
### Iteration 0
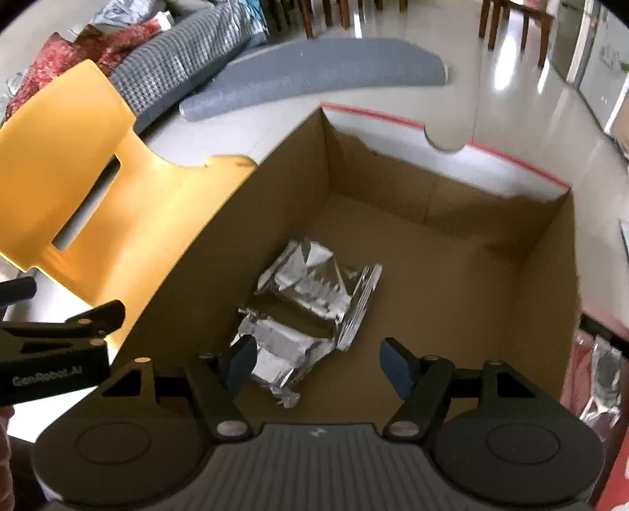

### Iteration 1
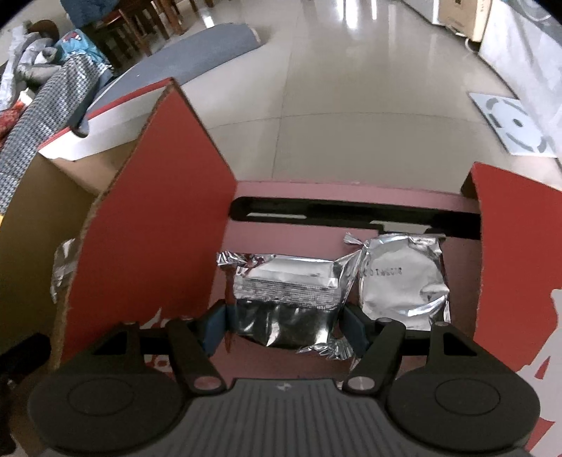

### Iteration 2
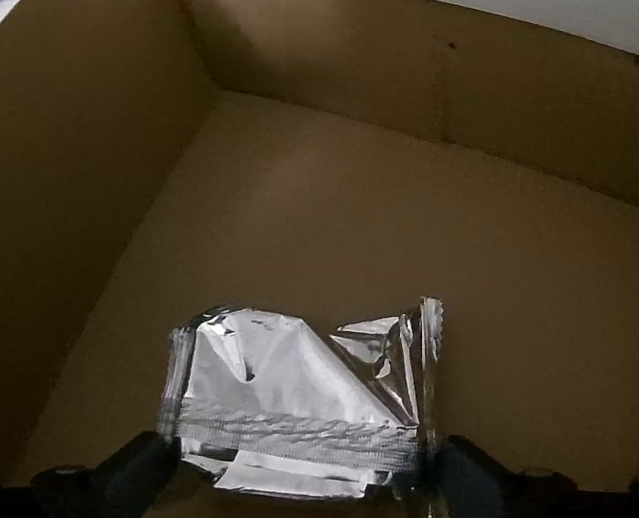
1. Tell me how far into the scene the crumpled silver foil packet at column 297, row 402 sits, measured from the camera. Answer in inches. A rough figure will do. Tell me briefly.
Close to 5 inches.
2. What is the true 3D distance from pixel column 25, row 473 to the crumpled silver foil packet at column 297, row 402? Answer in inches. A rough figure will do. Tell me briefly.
Roughly 6 inches in a straight line.
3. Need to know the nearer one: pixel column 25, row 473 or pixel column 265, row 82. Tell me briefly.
It looks like pixel column 25, row 473 is nearer.
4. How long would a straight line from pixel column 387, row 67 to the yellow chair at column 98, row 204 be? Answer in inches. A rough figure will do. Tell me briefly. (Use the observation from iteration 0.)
About 39 inches apart.
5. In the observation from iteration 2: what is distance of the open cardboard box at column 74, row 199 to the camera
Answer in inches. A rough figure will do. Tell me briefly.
7 inches or so.
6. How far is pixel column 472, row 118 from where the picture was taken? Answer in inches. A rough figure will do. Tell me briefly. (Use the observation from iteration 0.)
31 inches from the camera.
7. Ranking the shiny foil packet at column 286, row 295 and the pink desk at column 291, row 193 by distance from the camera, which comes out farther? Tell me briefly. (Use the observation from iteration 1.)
The pink desk, it's more distant.
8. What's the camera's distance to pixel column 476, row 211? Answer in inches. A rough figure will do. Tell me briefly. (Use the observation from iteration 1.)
It's 7 inches away.
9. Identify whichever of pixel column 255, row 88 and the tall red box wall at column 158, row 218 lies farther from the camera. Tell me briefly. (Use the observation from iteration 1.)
It's pixel column 255, row 88.
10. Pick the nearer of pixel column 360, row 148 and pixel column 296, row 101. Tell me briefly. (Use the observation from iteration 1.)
Pixel column 360, row 148.
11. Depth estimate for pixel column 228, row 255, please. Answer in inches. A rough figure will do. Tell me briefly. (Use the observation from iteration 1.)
6 inches from the camera.
